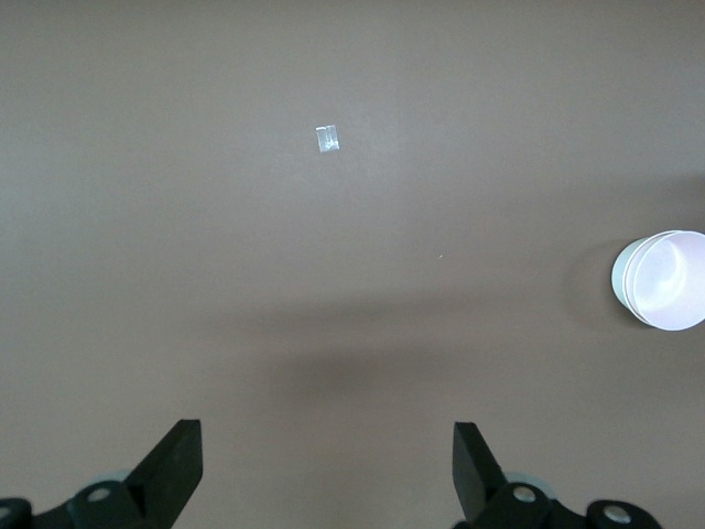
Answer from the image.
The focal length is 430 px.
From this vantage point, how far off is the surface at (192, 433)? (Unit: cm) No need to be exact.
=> 14 centimeters
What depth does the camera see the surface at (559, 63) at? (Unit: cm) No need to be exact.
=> 51 centimeters
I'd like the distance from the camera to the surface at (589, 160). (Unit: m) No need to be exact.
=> 0.52 meters
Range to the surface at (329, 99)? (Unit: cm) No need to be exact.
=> 52 centimeters
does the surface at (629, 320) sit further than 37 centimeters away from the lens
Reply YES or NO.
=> YES
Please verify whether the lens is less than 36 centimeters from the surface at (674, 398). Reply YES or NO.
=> NO
